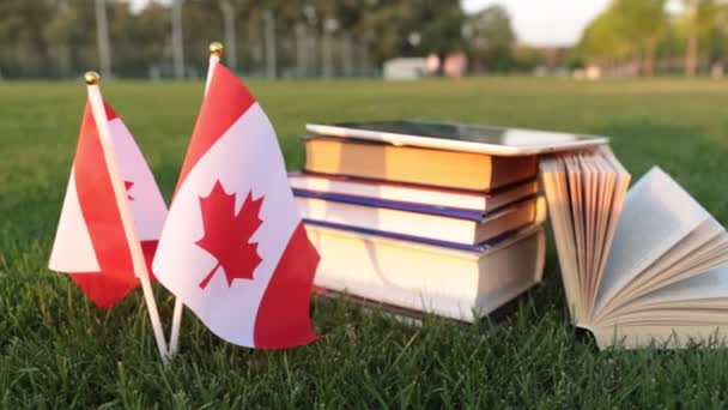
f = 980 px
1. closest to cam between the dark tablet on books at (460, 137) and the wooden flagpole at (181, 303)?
wooden flagpole
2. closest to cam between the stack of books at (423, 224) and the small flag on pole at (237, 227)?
small flag on pole
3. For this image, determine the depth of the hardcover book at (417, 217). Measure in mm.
821
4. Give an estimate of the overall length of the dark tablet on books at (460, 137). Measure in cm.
26.3
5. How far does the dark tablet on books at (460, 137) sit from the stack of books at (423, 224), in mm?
93
